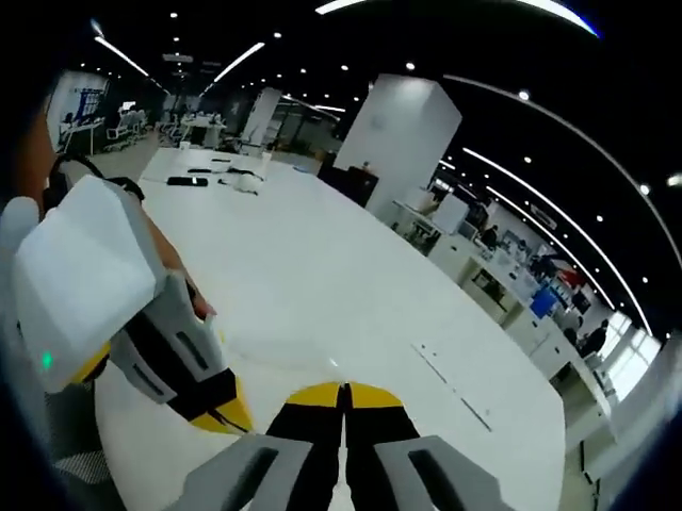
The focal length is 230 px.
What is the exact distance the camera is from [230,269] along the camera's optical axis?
40.6 centimetres

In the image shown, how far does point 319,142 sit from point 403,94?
3521mm

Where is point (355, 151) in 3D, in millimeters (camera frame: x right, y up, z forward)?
(171, 1544, 2565)

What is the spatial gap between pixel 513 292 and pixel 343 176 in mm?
2219

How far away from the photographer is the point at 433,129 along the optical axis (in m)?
2.217

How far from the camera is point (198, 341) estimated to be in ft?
0.333

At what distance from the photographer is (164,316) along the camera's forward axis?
0.286ft

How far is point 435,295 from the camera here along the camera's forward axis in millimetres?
739

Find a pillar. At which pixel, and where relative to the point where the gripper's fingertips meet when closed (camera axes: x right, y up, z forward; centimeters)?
[400, 128], offset (66.7, 174.6, 204.3)

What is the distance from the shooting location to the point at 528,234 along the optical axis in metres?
4.395

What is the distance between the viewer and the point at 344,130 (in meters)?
3.005

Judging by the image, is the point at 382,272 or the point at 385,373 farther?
the point at 382,272

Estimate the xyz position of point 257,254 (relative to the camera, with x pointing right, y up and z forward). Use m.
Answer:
(-0.192, 0.041, 0.485)

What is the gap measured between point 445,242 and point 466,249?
0.224m

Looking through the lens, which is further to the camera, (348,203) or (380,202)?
(380,202)

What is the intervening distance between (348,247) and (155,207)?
619 millimetres

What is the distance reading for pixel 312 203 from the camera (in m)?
0.980
